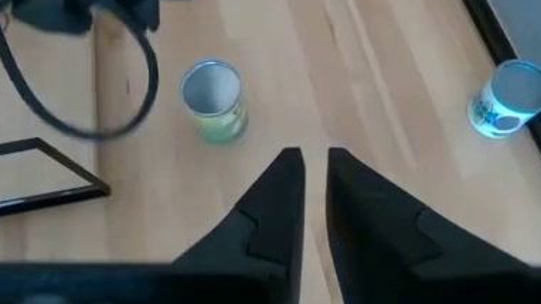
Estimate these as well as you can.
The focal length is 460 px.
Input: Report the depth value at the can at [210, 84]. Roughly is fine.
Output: About 50 cm.
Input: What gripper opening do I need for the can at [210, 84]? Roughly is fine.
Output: About 6 cm.
